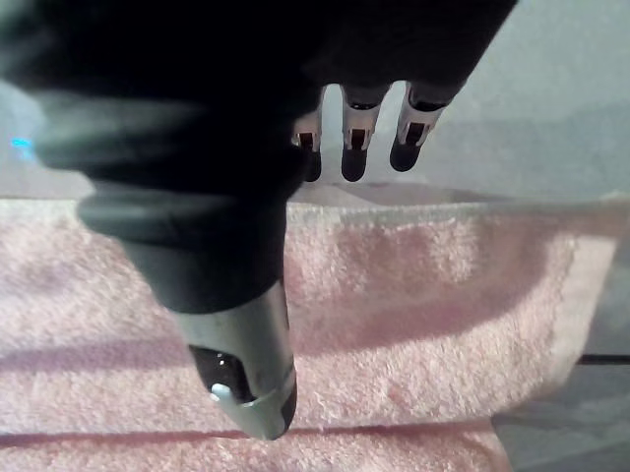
1. What's the distance from my viewpoint to pixel x=107, y=363?
0.14 metres.
2. What's the distance from my viewpoint to pixel x=202, y=421?
0.16 metres.
3. What's the distance from my viewpoint to pixel x=430, y=399?
0.15 metres.
4. What's the distance from my viewpoint to pixel x=430, y=349?
0.14 metres.
5. What's the distance from my viewpoint to pixel x=207, y=374?
0.07 metres.
6. What's the distance from my viewpoint to pixel x=444, y=95?
0.10 metres.
7. What depth would a depth sensor at the camera report for pixel x=221, y=358?
0.07 metres.
